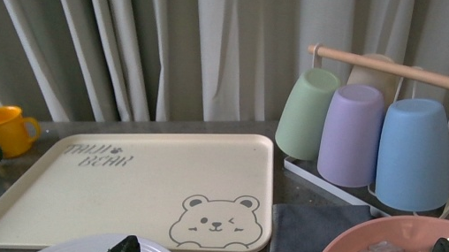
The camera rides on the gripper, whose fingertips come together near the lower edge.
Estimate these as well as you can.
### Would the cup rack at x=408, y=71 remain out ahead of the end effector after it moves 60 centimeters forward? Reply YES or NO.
NO

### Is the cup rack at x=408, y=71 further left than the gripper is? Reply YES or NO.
NO

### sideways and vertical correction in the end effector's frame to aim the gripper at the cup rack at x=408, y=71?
17.2 centimeters right / 3.9 centimeters down

